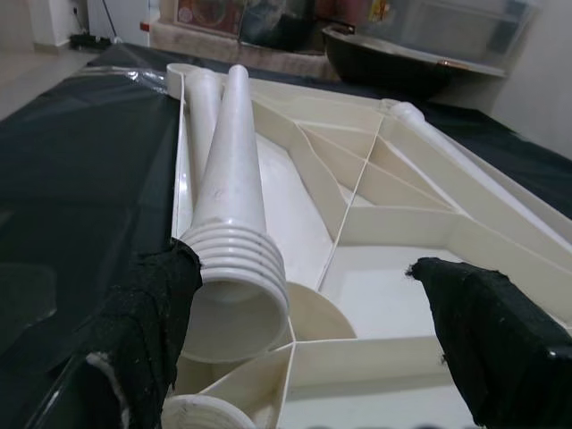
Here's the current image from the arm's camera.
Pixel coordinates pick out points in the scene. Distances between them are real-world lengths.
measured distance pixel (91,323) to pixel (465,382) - 0.078 m.
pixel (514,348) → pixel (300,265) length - 0.174 m.
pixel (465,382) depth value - 0.081 m.
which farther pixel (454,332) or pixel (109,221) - Pixel (109,221).
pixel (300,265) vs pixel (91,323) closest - Pixel (91,323).
